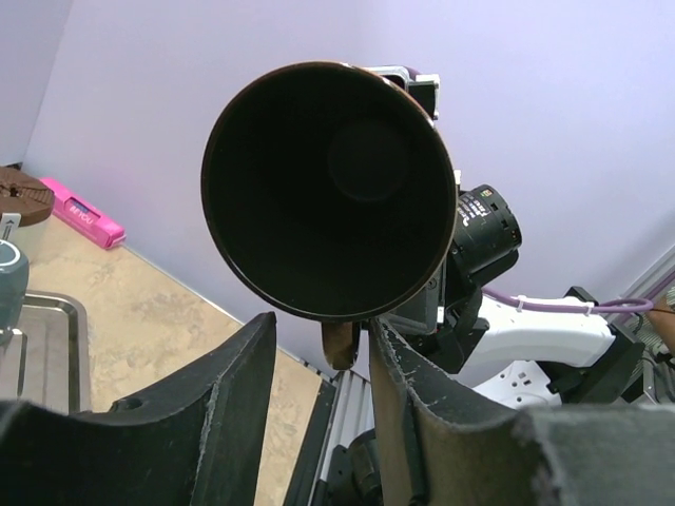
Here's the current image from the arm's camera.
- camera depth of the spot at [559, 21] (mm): 562
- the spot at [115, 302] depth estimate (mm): 628
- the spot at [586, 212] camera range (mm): 643
